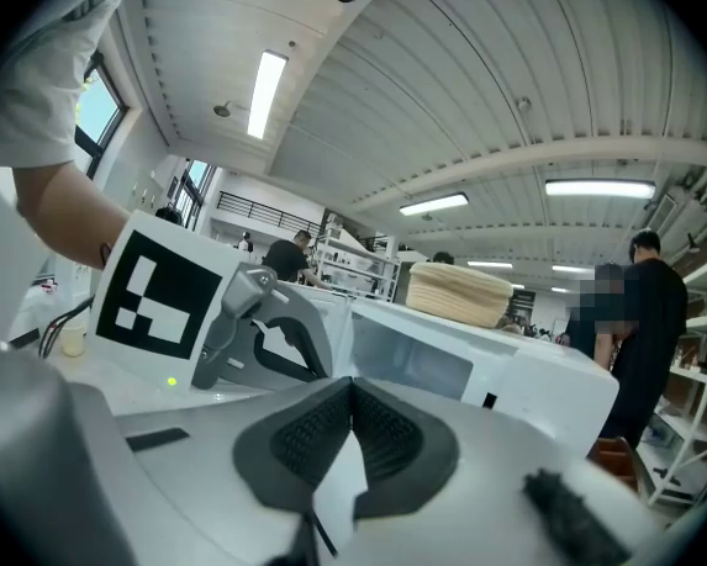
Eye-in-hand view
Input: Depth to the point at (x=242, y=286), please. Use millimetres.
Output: I'd say 106mm.
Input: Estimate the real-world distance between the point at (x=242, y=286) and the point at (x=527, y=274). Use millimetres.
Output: ~5454mm
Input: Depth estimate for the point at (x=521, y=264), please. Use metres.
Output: It's roughly 3.537m from the lens.
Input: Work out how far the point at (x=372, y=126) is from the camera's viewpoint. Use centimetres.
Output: Maybe 161.9cm.
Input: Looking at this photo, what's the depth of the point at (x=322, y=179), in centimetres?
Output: That's 278.7cm.
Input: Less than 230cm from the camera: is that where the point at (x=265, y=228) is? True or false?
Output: False
